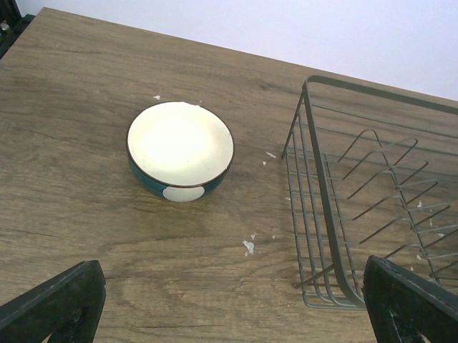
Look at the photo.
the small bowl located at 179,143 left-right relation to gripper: left
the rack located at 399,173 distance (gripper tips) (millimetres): 432
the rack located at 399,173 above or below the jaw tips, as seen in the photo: above
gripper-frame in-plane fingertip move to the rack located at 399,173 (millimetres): 262 right, 111 down
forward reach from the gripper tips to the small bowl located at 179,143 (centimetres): 25.5
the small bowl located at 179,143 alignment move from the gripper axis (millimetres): 65 left, 39 down
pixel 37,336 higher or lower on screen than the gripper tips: lower
